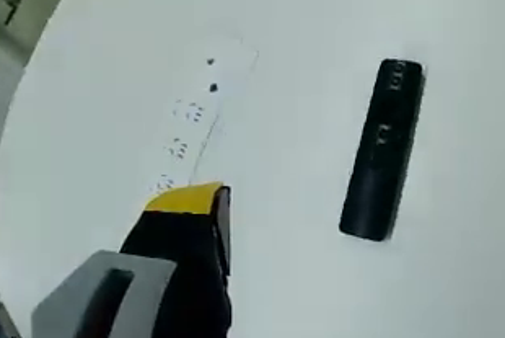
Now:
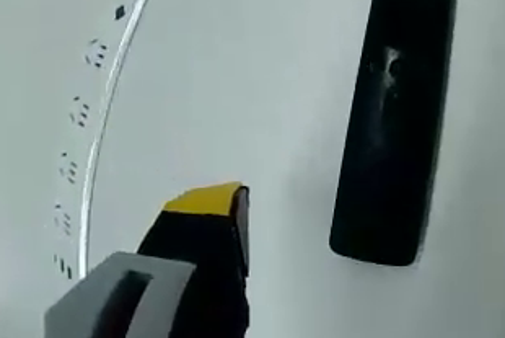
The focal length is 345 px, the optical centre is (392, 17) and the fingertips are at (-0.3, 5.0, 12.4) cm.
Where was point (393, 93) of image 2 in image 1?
[380, 148]
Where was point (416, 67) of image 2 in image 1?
[394, 136]
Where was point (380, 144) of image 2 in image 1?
[370, 175]
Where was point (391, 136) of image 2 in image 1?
[377, 174]
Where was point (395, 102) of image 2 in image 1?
[380, 153]
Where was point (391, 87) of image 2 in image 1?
[379, 144]
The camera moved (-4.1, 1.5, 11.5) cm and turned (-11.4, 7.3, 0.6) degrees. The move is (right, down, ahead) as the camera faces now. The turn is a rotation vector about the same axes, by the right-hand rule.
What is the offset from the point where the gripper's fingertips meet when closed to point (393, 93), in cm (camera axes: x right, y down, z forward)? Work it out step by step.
Match in image 1: (380, 148)
Lens distortion: small
Without the rotation = (380, 148) rotated by (11.4, -7.3, -0.6) degrees = (338, 75)
Parallax in x = 338 − 393 = -55 px
Pixels from centre = 338 − 392 = -54 px
Depth = (focal length × move right − pixels from centre × move ahead) / parallax = (345 × (-4.1) − (-54) × 11.5) / (-55) = (-1414.5 − (-621)) / (-55) = -793.5 / (-55) = 14.4 cm
Right of the camera = (x − centre x) × depth / focal length = (393 − 392) × 14.4 / 345 = 0.0 cm
Down from the camera = (y − centre y) × depth / focal length = (93 − 17) × 14.4 / 345 = 3.2 cm
From the fingertips = (right, down, depth) − fingertips = (0.0, 3.2, 14.4) − (-0.3, 5.0, 12.4) = (0.3, -1.8, 2.0) cm
Is that point where the fingertips would close? no
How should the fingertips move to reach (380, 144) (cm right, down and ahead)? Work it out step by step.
Match in image 1: (370, 175)
Lens distortion: large, but it has little effect on this depth
Without the rotation = (370, 175) rotated by (11.4, -7.3, -0.6) degrees = (329, 100)
Parallax in x = 329 − 380 = -51 px
Pixels from centre = 329 − 392 = -63 px
Depth = (focal length × move right − pixels from centre × move ahead) / parallax = (345 × (-4.1) − (-63) × 11.5) / (-51) = (-1414.5 − (-724.5)) / (-51) = -690 / (-51) = 13.5 cm
Right of the camera ≈ -0.5 cm
Down from the camera ≈ 5.2 cm
From the fingertips = (right, down, depth) − fingertips = (-0.5, 5.2, 13.5) − (-0.3, 5.0, 12.4) = (-0.2, 0.2, 1.1) cm
Is that point where the fingertips would close? maybe
